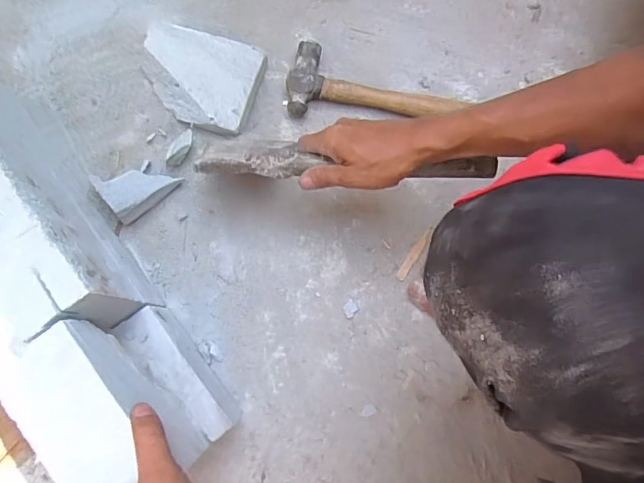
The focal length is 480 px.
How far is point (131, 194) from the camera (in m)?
0.572
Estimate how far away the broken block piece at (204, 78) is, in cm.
62.3
